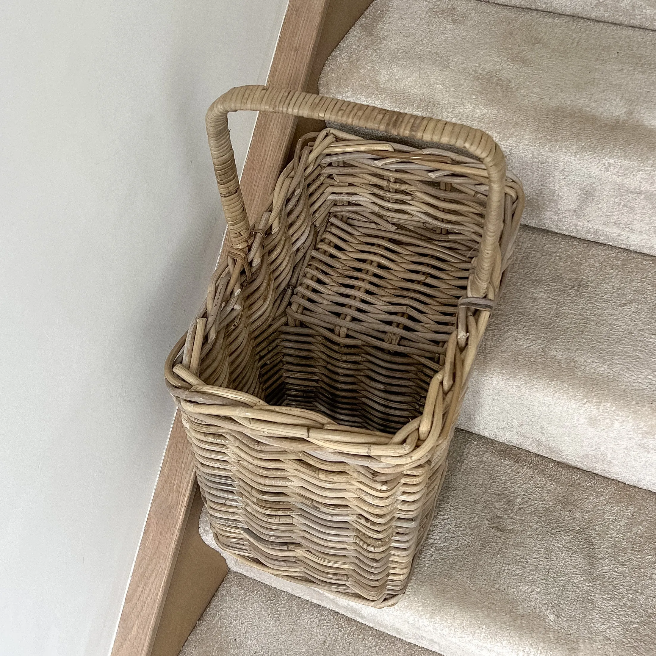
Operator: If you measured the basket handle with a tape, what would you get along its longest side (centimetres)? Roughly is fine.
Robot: 27
